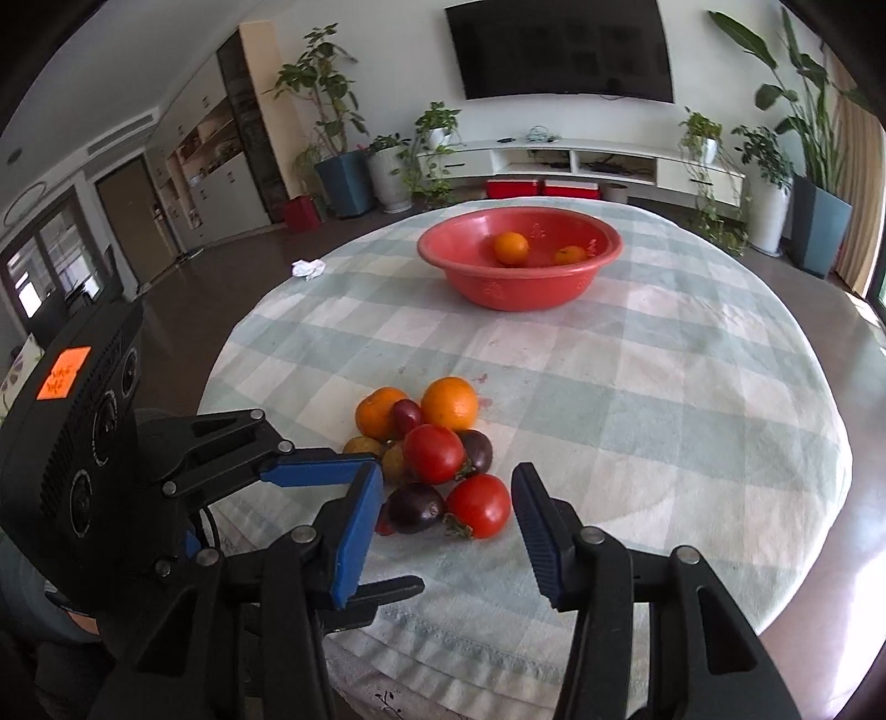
1. Would the tomato at pixel column 432, row 451 need a longer hook than the white tissue to pull it in to the camera?
no
2. Which would a lidar pulse from the camera bounce back from later: the tomato at pixel column 432, row 451 or the white tissue?
the white tissue
3. Compared with the white tissue, does the tomato at pixel column 432, row 451 have more room between it and the photo's top edge?
yes
4. If this photo were flipped top-to-bottom, on which side of centre would the white tissue be: left or right?
left
